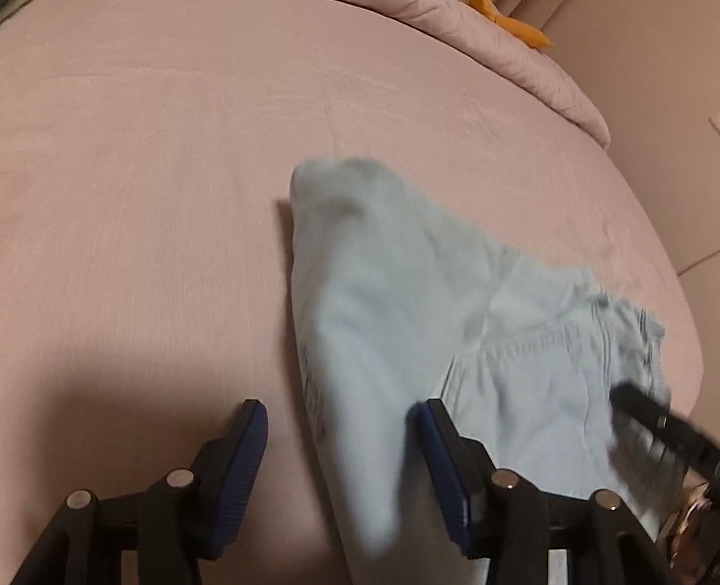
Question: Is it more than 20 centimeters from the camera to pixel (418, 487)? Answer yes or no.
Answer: No.

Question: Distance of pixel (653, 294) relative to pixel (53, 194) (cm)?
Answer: About 64.1 centimeters.

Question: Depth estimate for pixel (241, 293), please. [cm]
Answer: About 12.8 centimeters.

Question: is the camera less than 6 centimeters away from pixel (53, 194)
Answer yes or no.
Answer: No.

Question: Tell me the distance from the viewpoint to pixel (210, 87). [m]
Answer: About 0.187 meters.

